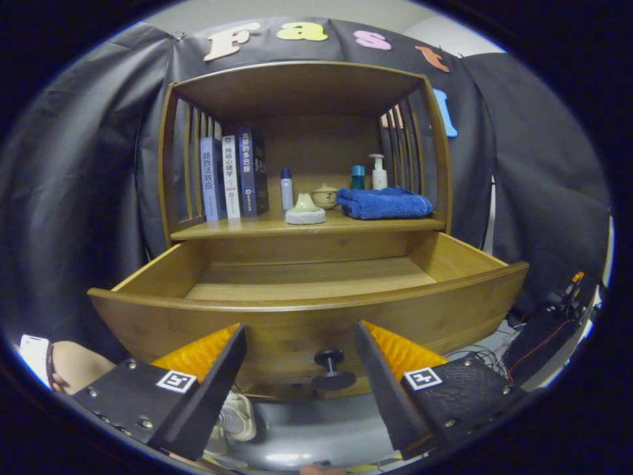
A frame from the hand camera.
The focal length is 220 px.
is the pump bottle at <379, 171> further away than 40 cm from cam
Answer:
yep
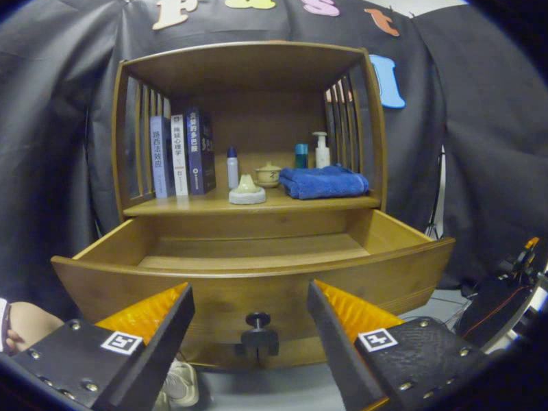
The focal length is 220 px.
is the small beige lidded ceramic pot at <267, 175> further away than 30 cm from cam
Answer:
yep
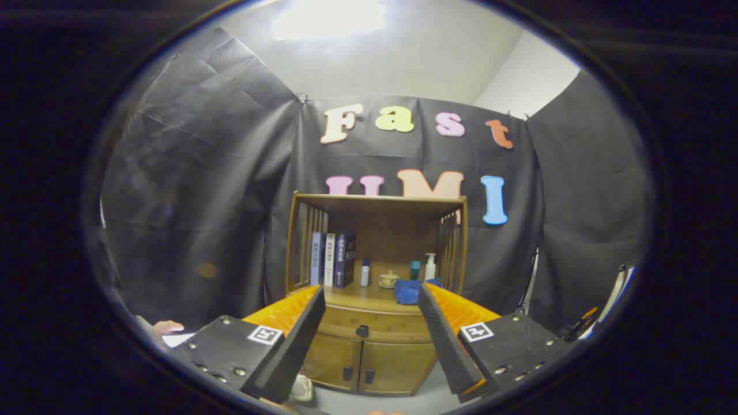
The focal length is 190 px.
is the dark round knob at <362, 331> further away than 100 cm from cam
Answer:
nope
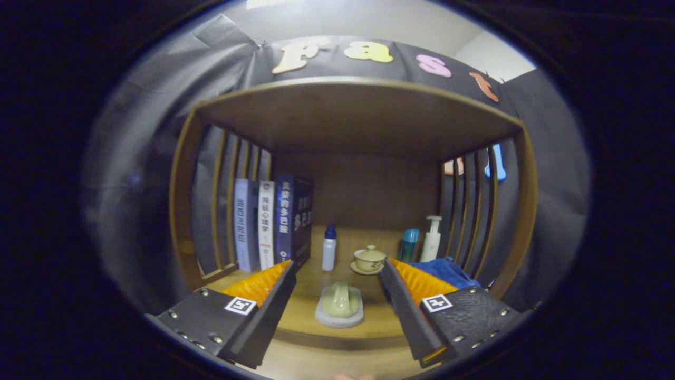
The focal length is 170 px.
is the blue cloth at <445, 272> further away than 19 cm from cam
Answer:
yep
